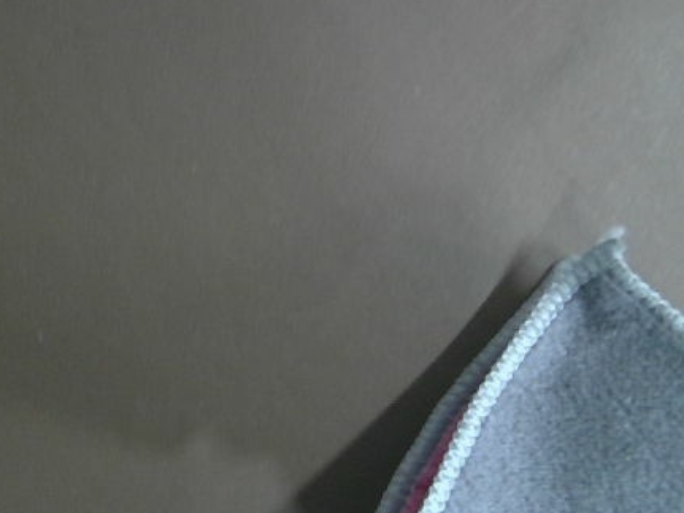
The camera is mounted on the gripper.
Roughly how far is the spot at x=119, y=374 from the spot at x=478, y=356 in the actual scene (inches)? Tell me briefly. -> Best guess: 3.5in.
Calculate the distance from the spot at x=495, y=478 to the spot at x=543, y=45. (Unit: inches) Tell me briefly. -> Best guess: 4.5in.
Not the pixel distance, the real one: how far is the spot at x=449, y=381 from the spot at x=421, y=83 (inches)? Tell me briefly. -> ~3.1in
Compute the depth of the spot at x=478, y=356 in camera coordinates. (Unit: inches) Tell me briefly. -> That's 7.6in.
